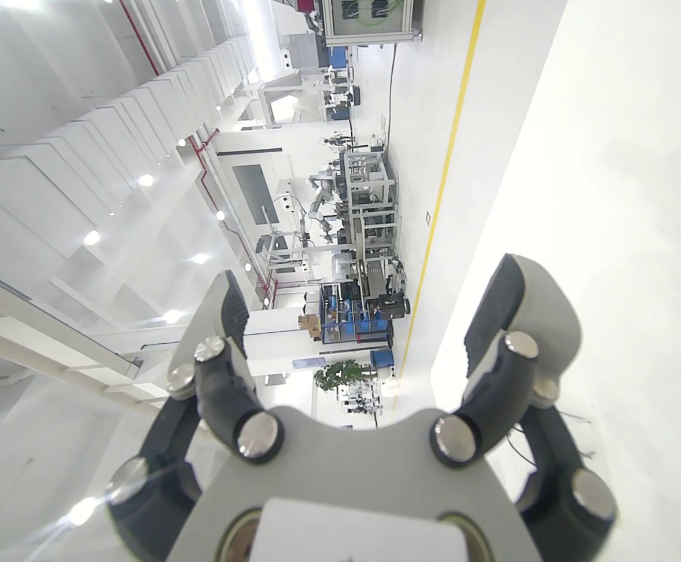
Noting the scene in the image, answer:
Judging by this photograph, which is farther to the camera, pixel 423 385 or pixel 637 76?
pixel 423 385

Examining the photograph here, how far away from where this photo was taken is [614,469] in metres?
0.236

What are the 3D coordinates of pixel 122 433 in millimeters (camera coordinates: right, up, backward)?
(-3844, -2657, -5228)

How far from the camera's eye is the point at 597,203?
8.22 inches

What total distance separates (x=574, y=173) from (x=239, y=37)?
7213 mm

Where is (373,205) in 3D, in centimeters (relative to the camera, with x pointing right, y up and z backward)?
(53.4, 120.2, -392.2)

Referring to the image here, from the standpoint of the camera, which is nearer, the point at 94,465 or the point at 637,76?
the point at 637,76

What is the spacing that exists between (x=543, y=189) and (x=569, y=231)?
60 millimetres

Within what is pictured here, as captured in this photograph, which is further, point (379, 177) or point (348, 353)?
point (348, 353)

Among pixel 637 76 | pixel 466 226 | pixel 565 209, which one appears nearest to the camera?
pixel 637 76

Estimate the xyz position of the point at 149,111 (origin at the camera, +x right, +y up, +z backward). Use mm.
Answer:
(-2646, 2378, -3558)

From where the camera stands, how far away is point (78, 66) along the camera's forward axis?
133.95 inches

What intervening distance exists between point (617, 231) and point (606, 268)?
3.4 centimetres

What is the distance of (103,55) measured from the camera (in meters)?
3.615

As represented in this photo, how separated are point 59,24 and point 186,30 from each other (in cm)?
180.5

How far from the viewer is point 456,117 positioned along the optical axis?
1.795 metres

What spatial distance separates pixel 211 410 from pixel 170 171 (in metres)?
6.082

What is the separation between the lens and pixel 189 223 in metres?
5.356

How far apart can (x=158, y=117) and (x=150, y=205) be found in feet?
4.635

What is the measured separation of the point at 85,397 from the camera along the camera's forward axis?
183.43 inches

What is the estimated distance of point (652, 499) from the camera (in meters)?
0.203

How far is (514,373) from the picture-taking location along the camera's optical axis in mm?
70

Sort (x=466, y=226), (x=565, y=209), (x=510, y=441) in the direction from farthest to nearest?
(x=466, y=226) → (x=510, y=441) → (x=565, y=209)
